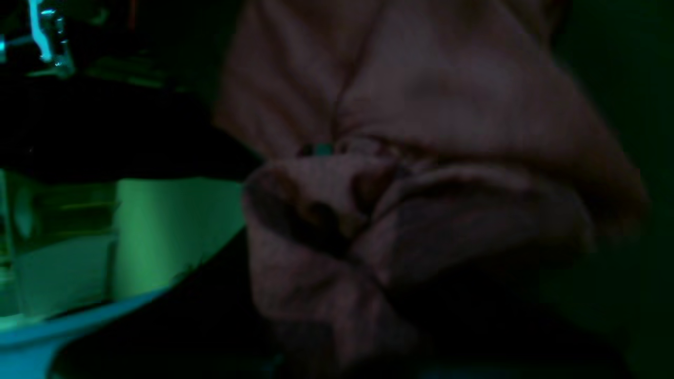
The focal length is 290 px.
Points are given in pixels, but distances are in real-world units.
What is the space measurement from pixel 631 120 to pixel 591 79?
0.83 inches

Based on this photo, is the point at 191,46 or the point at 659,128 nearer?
the point at 659,128

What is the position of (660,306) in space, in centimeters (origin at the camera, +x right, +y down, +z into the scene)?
(12.1, 4.4, 10.6)

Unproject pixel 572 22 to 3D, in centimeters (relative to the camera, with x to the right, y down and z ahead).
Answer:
(9.5, -6.8, 11.6)

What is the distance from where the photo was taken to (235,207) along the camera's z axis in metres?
1.88

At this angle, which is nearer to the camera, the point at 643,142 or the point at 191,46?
the point at 643,142

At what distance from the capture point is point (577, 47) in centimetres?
11.4

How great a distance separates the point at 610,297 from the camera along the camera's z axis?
11.5 cm

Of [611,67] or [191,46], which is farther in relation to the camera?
[191,46]

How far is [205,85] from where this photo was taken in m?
0.30

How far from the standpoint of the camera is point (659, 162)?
0.341 feet

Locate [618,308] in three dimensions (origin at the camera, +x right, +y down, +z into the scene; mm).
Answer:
(112, 47, 114)

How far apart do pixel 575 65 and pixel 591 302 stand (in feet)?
0.32

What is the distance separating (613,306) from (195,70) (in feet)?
1.24

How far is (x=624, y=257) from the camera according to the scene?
110 mm

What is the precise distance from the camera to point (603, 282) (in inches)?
4.57

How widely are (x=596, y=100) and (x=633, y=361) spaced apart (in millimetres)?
103

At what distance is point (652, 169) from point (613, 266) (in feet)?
0.13

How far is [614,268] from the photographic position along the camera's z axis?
11.3 cm

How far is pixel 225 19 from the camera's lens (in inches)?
10.60

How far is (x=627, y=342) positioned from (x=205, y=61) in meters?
0.37
